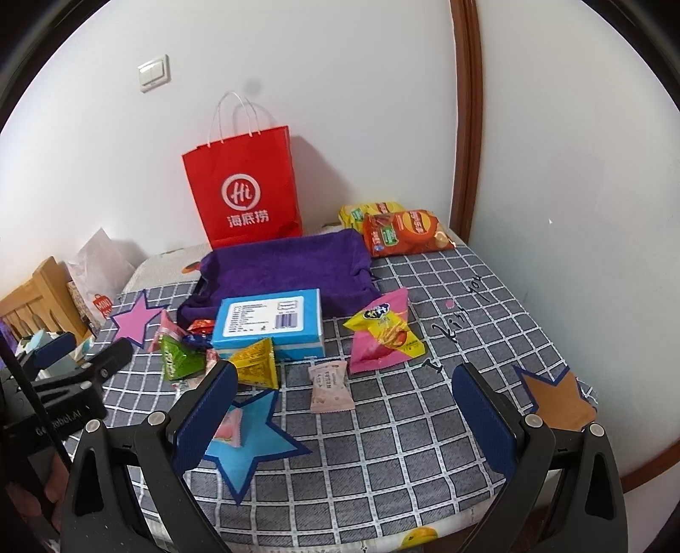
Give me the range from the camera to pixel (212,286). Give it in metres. about 0.483 m
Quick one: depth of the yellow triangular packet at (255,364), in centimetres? about 30.6 cm
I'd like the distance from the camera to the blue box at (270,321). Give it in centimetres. about 34.3 cm
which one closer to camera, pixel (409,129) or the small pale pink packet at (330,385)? the small pale pink packet at (330,385)
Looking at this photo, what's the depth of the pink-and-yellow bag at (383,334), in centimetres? about 33.3 cm
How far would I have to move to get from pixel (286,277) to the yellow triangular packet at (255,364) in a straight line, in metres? about 0.229 m
